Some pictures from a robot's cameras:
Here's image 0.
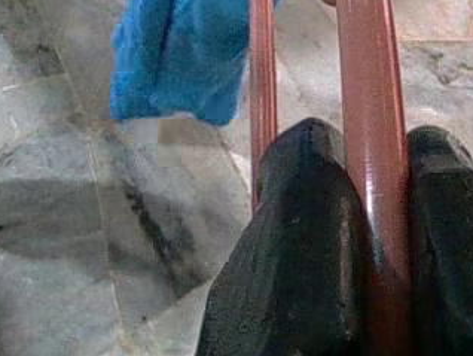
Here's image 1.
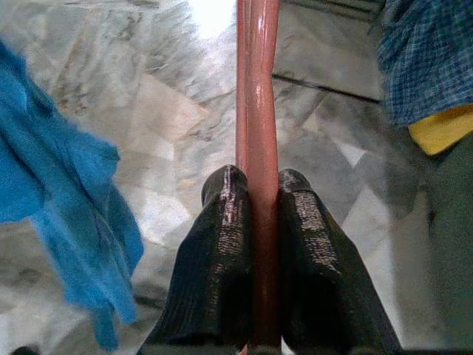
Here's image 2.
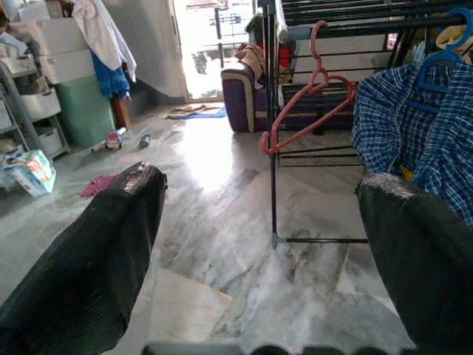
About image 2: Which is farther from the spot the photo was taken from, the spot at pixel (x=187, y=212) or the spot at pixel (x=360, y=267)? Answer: the spot at pixel (x=187, y=212)
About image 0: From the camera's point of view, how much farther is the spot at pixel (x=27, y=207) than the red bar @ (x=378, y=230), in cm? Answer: around 73.6cm
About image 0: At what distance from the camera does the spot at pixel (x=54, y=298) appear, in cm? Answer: around 78.7cm
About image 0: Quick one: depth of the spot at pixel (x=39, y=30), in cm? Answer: around 87.5cm
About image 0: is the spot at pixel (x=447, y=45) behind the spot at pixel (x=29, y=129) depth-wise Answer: yes
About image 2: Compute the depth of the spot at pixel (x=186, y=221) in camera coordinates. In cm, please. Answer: around 135.0cm
